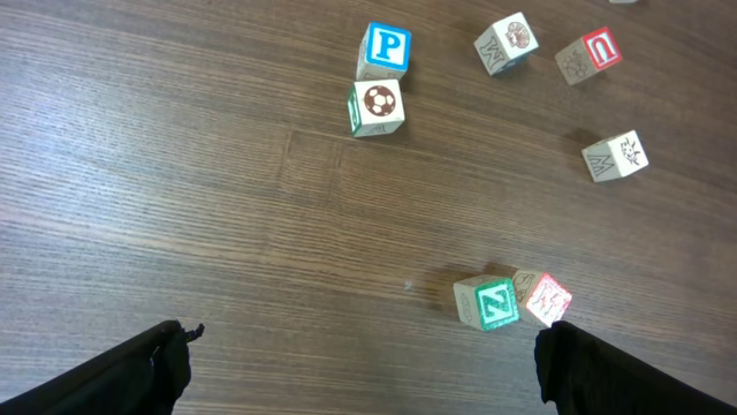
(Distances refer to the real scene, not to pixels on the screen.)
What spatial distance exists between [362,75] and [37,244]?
229 mm

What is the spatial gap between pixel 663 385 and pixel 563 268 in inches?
10.45

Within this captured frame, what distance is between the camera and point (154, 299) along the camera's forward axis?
0.230m

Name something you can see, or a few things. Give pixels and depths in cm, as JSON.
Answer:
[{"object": "football-picture cube", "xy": [377, 106], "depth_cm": 24.6}]

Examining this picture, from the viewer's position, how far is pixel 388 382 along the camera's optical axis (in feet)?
0.849

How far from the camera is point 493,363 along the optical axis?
279mm

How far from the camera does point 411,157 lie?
28.1 cm

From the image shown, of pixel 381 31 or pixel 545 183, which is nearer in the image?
pixel 381 31

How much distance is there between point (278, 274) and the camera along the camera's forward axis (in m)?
0.249

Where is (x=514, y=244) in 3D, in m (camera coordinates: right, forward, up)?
(0.114, 0.293, -0.029)

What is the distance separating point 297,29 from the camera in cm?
27.2

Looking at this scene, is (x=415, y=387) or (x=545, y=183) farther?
(x=545, y=183)

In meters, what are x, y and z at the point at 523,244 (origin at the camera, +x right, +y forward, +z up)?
(0.123, 0.295, -0.029)

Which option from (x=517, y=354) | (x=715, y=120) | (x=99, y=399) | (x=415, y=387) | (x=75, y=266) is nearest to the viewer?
(x=99, y=399)

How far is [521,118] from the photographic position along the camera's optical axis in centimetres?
30.8

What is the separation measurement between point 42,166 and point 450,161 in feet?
0.883

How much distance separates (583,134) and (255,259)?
28.9 centimetres

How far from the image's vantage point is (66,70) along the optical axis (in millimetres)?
233
